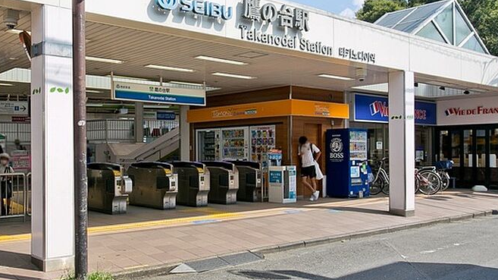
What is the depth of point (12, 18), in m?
7.199
